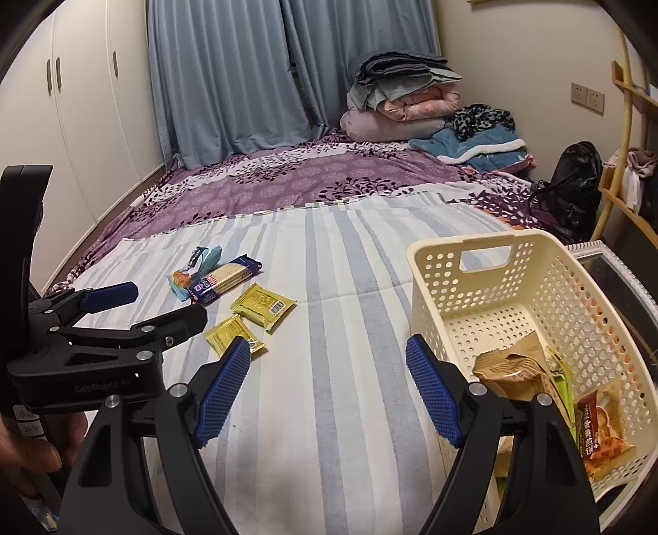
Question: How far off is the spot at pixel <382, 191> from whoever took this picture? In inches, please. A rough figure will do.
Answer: roughly 30 in

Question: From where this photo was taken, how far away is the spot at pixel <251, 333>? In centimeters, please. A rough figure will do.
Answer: roughly 28 cm

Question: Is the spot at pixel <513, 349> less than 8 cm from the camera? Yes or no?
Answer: no

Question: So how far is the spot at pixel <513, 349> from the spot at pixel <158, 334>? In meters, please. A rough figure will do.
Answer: roughly 0.20 m

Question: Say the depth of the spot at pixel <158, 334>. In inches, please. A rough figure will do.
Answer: roughly 4 in

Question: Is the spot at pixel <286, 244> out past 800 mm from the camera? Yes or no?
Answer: no

